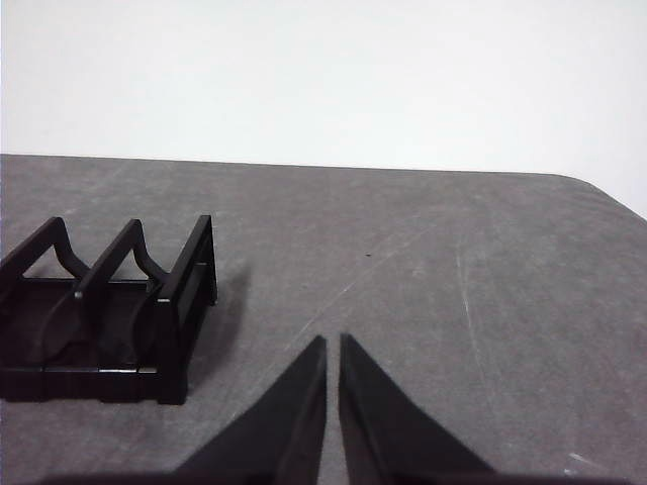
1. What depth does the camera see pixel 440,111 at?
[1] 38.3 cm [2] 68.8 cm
2
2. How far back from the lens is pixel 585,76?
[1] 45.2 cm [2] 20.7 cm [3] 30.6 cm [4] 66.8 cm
4
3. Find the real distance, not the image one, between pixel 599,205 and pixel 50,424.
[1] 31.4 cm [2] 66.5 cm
2
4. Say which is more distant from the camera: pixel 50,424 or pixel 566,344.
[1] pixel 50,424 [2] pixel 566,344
2
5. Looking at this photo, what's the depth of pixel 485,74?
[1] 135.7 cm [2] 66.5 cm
2
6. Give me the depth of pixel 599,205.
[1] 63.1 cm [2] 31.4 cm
1
